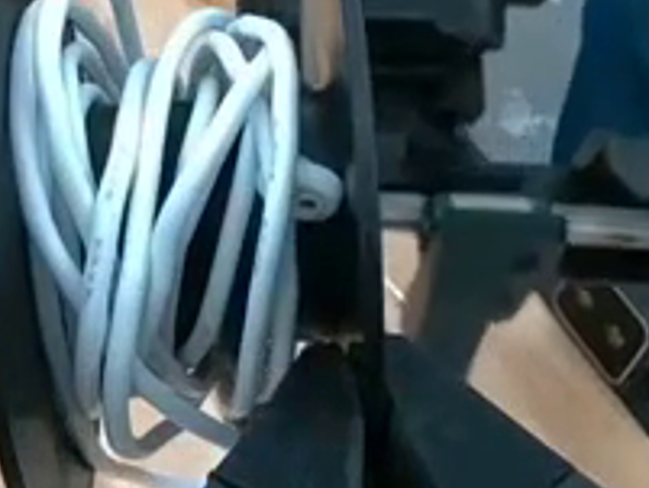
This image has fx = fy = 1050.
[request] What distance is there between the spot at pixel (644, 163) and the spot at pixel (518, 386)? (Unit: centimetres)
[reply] Around 19.0 cm, point to point.
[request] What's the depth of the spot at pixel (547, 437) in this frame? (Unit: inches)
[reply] The camera is 16.0 in from the spot at pixel (547, 437).
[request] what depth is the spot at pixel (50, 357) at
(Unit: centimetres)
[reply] It's roughly 12.1 cm from the lens.
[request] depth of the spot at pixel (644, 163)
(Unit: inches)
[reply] 9.6 in.
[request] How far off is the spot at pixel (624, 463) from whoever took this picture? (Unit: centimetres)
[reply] About 40.1 cm from the camera.
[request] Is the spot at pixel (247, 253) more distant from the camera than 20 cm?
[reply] no
